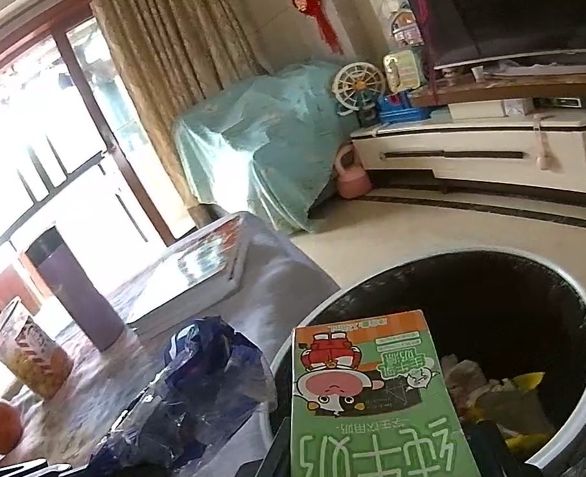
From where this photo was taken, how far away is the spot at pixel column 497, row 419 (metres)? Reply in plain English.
The camera sees the spot at pixel column 497, row 419 at a depth of 0.176 m.
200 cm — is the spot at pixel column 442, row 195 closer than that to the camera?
yes
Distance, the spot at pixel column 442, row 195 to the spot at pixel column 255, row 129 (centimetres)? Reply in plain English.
The vector from the spot at pixel column 442, row 195 to the spot at pixel column 255, row 129 has a length of 95.1 cm.
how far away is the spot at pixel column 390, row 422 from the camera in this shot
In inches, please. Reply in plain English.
Relative to the camera, the spot at pixel column 390, row 422 sits at a depth of 3.7 in.
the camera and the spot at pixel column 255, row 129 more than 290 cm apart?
no
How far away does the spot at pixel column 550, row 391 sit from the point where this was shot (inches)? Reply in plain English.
The depth of the spot at pixel column 550, row 391 is 7.5 in.
